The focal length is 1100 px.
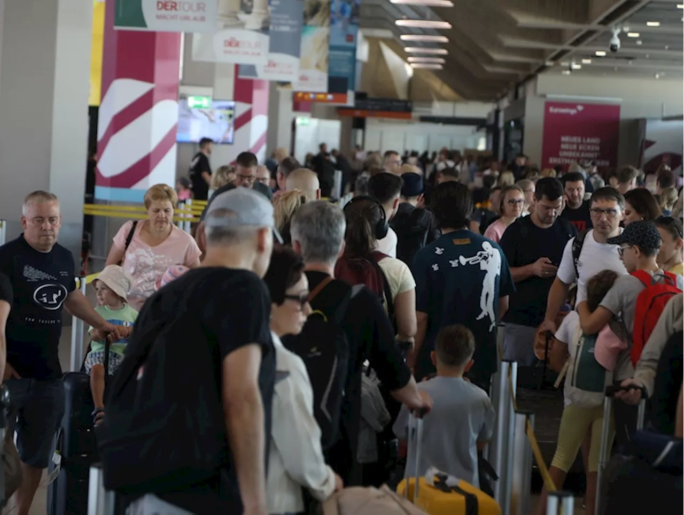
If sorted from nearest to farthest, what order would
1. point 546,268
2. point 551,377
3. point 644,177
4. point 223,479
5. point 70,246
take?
point 223,479 < point 546,268 < point 551,377 < point 70,246 < point 644,177

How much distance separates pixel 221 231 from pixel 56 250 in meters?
2.97

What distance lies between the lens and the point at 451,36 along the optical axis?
97.3ft

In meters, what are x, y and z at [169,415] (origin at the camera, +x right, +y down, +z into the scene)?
(-0.46, 0.42, 2.92)

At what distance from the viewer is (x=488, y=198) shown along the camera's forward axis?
15023 millimetres

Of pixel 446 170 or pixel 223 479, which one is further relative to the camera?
pixel 446 170

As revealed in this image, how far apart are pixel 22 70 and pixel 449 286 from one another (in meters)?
7.61

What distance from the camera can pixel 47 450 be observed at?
19.1ft

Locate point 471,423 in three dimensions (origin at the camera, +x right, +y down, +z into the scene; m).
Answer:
(0.55, 0.71, 4.68)

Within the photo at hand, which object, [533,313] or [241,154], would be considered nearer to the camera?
[533,313]

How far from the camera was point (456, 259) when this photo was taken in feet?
18.4

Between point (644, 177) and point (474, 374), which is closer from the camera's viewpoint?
point (474, 374)

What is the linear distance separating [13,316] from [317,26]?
57.2 feet

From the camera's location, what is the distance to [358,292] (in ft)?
13.2

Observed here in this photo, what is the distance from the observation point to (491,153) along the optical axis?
140ft

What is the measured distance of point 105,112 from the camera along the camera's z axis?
14641 mm

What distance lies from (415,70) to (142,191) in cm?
4921

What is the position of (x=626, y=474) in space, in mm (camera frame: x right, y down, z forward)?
(1052, 803, 4074)

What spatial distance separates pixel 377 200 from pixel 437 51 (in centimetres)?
2984

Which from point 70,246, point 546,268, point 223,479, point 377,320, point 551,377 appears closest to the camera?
point 223,479

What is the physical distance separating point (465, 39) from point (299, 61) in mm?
9406

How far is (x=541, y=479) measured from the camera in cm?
719

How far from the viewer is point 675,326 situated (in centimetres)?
454
